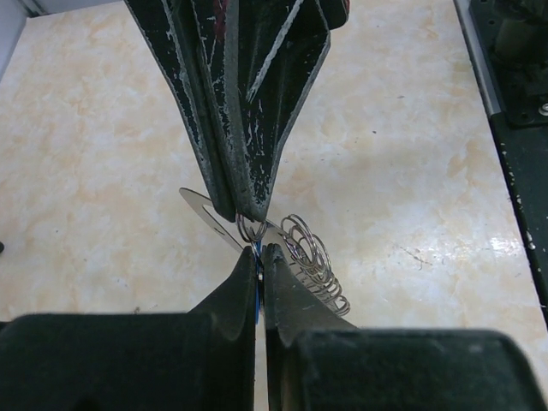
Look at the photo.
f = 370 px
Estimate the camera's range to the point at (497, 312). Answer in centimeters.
About 32.6 centimeters.
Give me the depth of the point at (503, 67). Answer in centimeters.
41.7 centimeters from the camera.
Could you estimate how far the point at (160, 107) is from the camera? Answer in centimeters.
50.5 centimeters.
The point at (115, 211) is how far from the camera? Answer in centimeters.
The camera is 44.5 centimeters from the point at (115, 211).
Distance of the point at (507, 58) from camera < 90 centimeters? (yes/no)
yes
